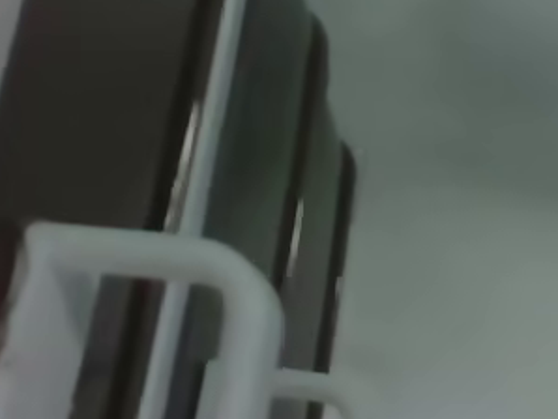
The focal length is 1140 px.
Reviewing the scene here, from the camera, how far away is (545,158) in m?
0.372

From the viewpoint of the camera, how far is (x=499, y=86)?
1.244 ft

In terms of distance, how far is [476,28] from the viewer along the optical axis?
1.261ft

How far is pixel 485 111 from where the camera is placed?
0.378m
